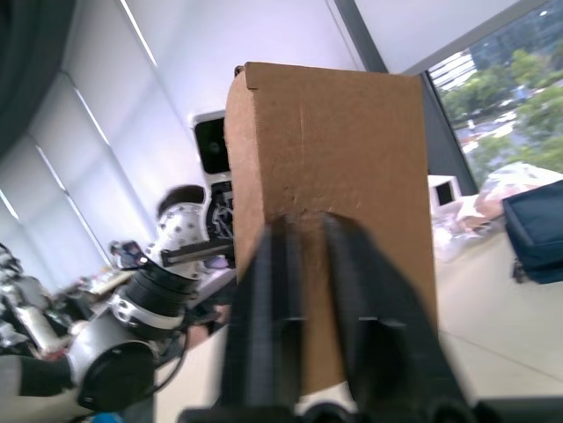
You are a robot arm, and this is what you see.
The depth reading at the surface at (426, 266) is 5.1 in.
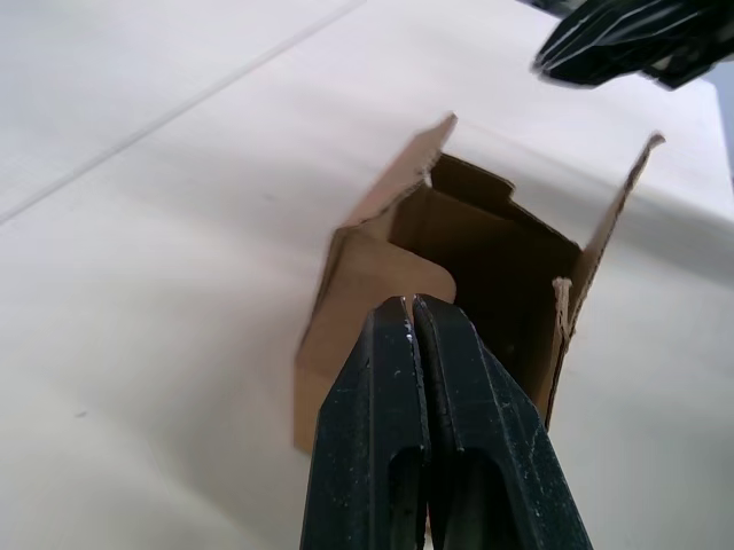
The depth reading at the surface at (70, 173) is 9.1 in.
